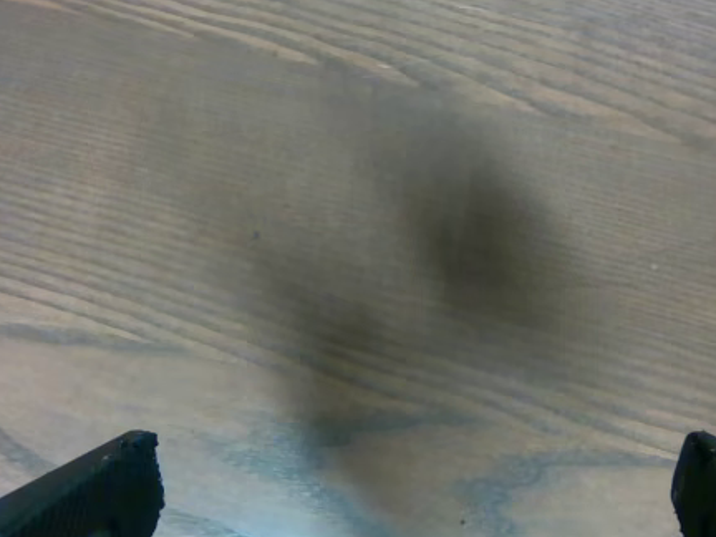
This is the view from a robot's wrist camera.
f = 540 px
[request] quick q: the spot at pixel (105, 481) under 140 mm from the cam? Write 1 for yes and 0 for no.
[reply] 1
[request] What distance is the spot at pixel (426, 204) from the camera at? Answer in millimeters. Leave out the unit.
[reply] 290
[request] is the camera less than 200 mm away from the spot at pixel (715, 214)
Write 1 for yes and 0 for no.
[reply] 0
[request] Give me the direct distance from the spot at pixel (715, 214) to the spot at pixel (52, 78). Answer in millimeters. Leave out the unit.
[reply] 384
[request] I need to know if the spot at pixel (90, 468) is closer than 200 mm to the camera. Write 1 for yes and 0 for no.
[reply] 1
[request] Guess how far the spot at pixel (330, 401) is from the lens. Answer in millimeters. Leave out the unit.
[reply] 257
